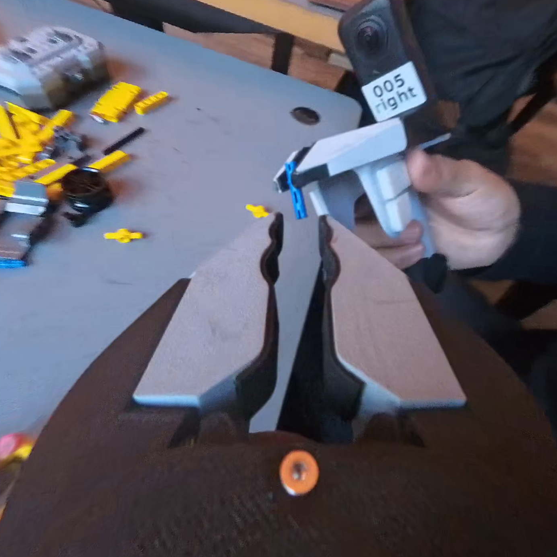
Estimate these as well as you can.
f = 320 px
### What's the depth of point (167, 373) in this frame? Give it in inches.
2.9 in, roughly.

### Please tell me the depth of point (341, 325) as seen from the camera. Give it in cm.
8.0 cm or so.

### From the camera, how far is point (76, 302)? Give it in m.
It's roughly 0.222 m from the lens.

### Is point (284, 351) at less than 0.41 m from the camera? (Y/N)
Y

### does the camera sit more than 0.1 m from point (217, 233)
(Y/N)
Y

